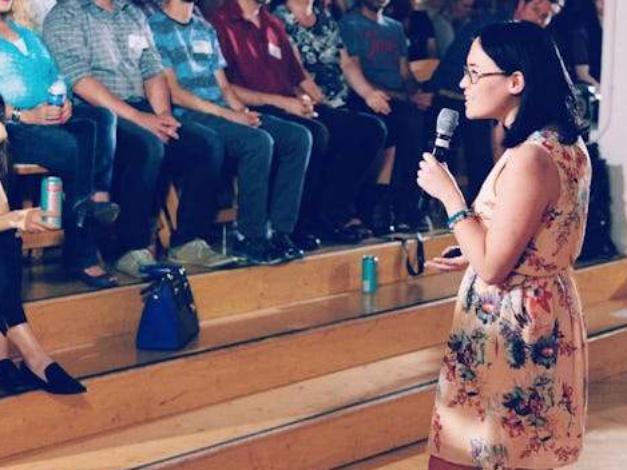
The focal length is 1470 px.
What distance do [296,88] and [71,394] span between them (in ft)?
7.76

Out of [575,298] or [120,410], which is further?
[120,410]

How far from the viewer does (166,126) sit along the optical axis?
5.02m

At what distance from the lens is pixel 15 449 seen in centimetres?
381

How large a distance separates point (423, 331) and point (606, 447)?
869 mm

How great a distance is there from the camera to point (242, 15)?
5.78m

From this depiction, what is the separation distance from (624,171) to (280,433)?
10.1 ft

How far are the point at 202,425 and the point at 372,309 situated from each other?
1173 millimetres

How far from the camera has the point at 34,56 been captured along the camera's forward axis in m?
4.73

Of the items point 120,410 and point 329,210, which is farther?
point 329,210

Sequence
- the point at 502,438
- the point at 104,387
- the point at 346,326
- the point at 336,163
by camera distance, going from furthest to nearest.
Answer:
the point at 336,163, the point at 346,326, the point at 104,387, the point at 502,438

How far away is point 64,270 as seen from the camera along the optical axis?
4.86 meters

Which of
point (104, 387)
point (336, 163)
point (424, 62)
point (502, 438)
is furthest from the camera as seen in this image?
point (424, 62)

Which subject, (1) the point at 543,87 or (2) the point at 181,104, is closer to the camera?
(1) the point at 543,87

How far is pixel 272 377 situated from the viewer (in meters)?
4.59

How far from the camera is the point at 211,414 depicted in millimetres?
4255

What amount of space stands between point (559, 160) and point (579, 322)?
0.32 metres

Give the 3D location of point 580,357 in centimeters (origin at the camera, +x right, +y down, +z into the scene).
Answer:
(51, 23, 279)

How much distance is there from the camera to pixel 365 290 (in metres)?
5.49

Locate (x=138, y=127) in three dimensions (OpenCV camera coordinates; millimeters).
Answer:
(-587, -361, 4900)

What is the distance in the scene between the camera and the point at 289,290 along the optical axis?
17.2 ft

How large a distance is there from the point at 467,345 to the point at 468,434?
0.17 metres

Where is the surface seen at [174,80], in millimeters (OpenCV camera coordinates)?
(-509, -565, 5349)
